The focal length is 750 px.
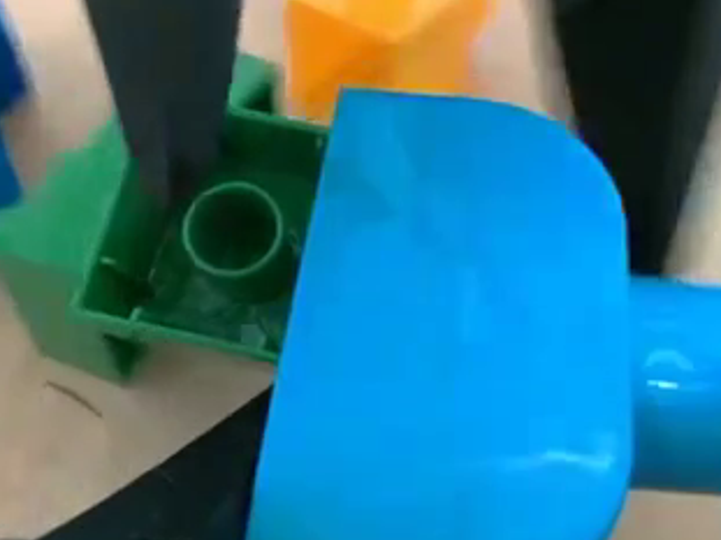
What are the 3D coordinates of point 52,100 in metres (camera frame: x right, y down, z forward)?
(-0.078, -0.043, 0.203)

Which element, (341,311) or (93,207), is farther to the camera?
(93,207)

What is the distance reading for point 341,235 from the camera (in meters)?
0.09

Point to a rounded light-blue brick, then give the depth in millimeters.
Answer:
(455, 371), 76 millimeters

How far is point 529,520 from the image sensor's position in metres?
0.07

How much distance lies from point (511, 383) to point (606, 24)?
6.4 cm

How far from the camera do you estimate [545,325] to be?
0.08 metres

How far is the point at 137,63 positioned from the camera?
6.9cm

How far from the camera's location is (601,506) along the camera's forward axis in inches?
2.70

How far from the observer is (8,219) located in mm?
129

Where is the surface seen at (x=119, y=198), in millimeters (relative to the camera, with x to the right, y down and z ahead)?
(-38, -11, 126)

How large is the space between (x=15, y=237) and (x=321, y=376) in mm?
73

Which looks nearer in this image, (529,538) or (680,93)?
(529,538)

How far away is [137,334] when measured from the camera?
0.408ft

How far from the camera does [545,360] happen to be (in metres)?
0.08

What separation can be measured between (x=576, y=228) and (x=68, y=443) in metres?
0.10

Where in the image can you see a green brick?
(172,246)

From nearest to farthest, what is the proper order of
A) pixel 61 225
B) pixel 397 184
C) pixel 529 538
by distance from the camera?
pixel 529 538, pixel 397 184, pixel 61 225

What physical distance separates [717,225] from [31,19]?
19.8cm
